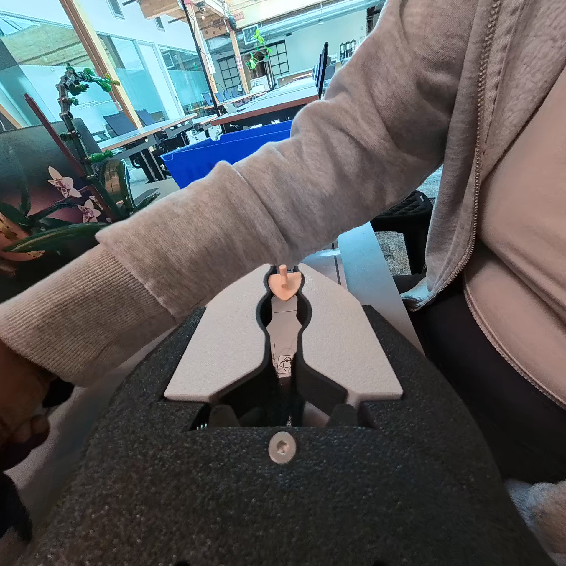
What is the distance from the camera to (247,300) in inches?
3.88

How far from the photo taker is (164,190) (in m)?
0.72

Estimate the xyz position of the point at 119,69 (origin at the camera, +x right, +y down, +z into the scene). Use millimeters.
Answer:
(-2987, -3896, 4332)

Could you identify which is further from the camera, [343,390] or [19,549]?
[19,549]

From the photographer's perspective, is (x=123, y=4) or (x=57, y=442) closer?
(x=57, y=442)

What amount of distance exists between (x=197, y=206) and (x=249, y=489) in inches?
6.74

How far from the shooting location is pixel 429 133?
0.656 ft

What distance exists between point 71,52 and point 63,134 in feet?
18.57

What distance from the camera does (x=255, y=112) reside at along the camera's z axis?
1.53m

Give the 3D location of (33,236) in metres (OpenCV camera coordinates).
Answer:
(-0.229, -0.043, 0.218)

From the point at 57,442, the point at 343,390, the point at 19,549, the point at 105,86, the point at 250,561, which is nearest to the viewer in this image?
the point at 250,561

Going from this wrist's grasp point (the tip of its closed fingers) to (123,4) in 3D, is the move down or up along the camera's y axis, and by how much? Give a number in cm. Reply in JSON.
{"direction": "up", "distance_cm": 518.4}

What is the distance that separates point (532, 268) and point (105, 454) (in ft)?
0.81

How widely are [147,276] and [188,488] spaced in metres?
0.15

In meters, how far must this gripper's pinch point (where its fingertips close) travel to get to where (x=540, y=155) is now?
0.18

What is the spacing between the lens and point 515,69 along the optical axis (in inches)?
6.02

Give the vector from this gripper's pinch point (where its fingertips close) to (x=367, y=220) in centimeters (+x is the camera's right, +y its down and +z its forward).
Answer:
(8.5, -5.3, 9.4)

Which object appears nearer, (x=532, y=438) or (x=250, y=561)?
(x=250, y=561)

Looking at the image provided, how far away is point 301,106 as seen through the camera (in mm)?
1614

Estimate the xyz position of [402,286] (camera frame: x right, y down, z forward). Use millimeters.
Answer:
(181, 6, 359)

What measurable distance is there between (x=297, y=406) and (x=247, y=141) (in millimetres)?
410

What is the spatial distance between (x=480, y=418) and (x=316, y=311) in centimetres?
23.3

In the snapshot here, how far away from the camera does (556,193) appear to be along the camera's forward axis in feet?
0.48

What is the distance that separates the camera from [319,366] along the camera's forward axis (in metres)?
0.07

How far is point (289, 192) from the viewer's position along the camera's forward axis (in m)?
0.20

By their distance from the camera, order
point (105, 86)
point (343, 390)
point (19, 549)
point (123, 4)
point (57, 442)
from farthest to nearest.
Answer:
point (123, 4), point (105, 86), point (57, 442), point (19, 549), point (343, 390)

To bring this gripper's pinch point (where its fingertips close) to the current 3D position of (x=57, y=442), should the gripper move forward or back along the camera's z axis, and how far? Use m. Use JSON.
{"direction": "forward", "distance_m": 0.033}
